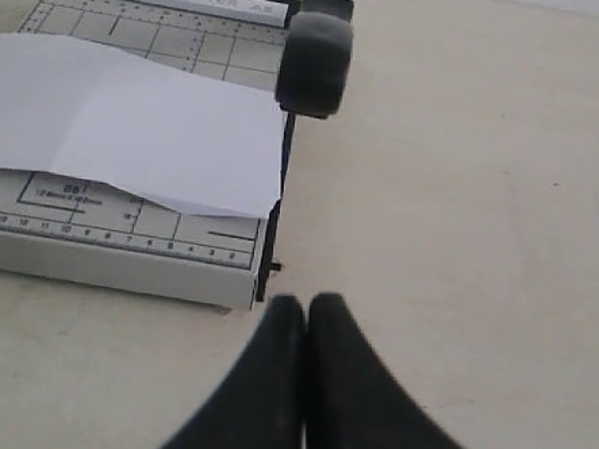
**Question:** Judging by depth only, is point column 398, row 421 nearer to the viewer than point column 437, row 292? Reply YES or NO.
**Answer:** YES

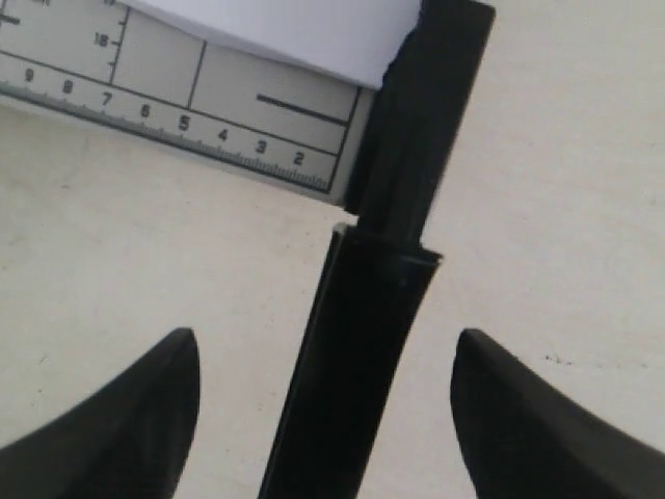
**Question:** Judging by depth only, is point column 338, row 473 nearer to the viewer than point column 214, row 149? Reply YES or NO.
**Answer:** YES

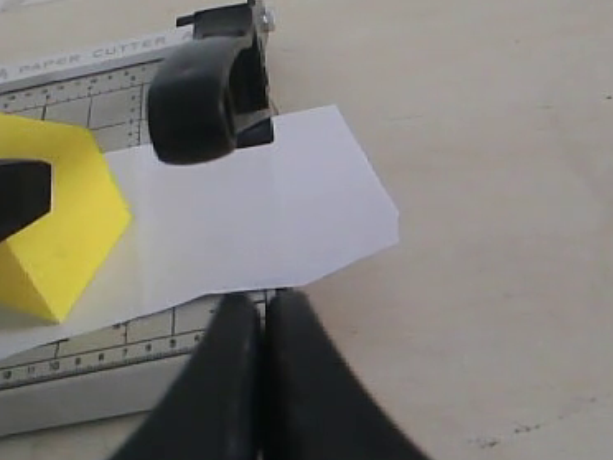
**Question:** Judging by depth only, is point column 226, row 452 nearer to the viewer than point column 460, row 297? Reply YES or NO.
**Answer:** YES

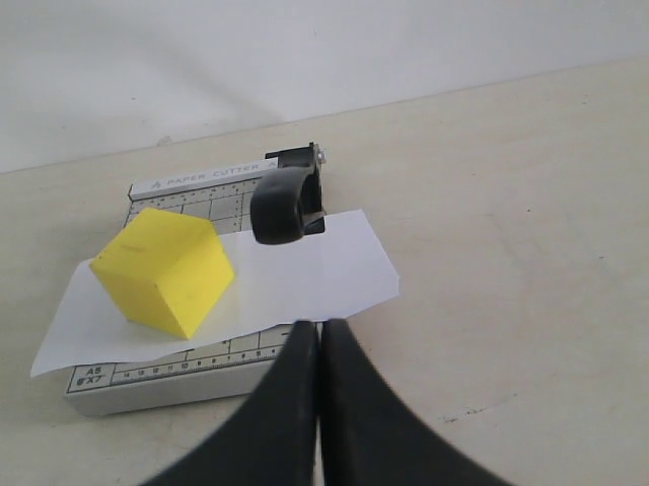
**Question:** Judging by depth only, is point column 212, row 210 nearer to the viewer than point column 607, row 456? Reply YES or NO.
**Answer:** NO

